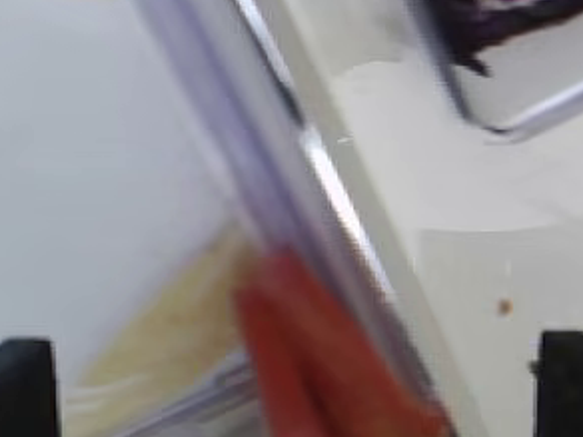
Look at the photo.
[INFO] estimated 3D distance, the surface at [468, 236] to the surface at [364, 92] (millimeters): 45
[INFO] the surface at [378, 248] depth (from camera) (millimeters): 235
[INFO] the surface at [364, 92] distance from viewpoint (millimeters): 222
